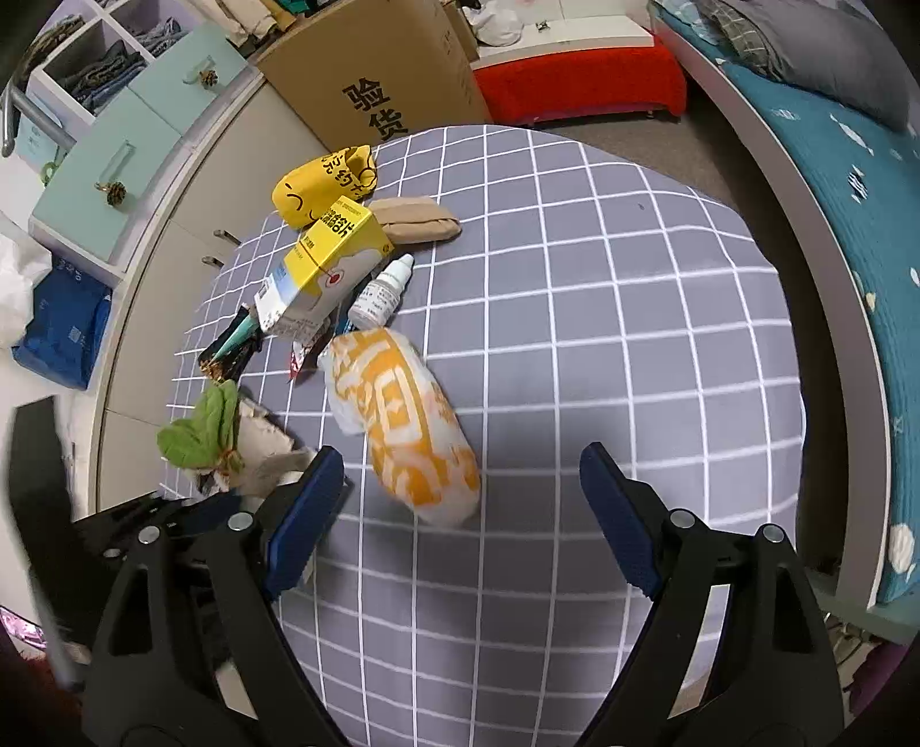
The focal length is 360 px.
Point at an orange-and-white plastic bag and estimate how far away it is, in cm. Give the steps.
Position in the image: (381, 390)
Opposite edges: (368, 450), (445, 397)
Size in pixels = √((445 - 368)² + (450 - 397)²) = 93 px
Real size ≈ 4.3 cm
Depth = focal length · real size / size in pixels = 360 · 4.3 / 93 = 16.6 cm
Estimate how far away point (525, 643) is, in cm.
13.6
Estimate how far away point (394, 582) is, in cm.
17.1
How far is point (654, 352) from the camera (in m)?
0.165
